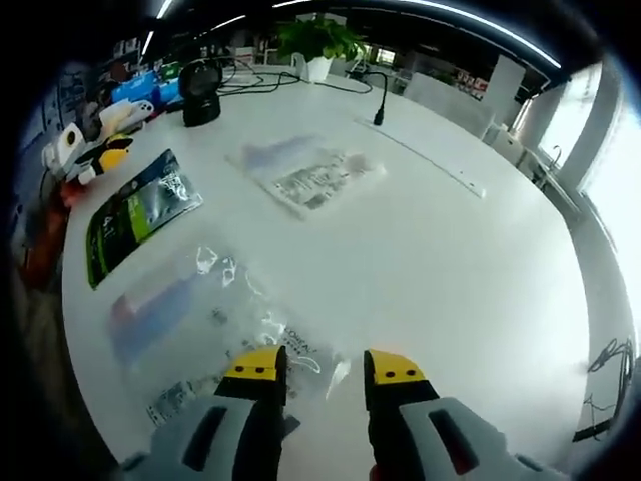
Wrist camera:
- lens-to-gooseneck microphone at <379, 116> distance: 0.374 m
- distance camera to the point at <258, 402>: 0.058 m
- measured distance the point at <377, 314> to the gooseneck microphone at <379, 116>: 0.397 m
